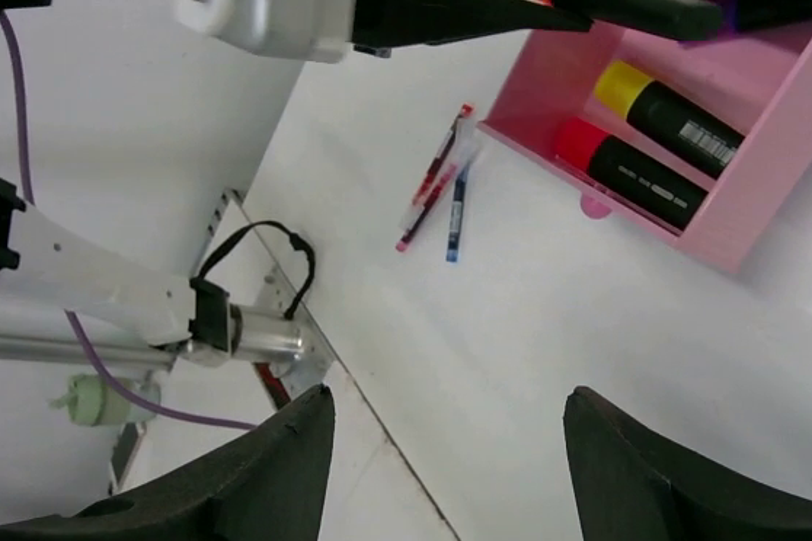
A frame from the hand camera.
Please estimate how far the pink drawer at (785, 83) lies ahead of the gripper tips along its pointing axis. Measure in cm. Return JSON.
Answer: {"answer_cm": 13.1}
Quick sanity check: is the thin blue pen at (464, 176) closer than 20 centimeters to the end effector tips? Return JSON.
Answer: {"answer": false}
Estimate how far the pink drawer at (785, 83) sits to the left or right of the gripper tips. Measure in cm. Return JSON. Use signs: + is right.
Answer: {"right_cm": 13.1}
